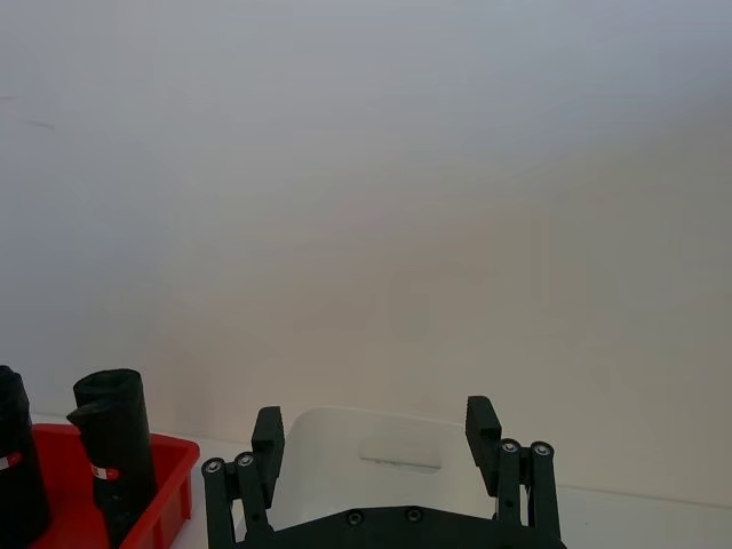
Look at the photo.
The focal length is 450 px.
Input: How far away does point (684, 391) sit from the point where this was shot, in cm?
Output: 44.9 centimetres
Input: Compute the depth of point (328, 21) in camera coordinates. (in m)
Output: 0.392 metres
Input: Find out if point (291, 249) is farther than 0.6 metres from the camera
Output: nope
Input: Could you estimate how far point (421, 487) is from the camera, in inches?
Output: 16.4 inches
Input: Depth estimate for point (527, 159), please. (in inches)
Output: 15.9 inches
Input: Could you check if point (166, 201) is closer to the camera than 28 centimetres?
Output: nope
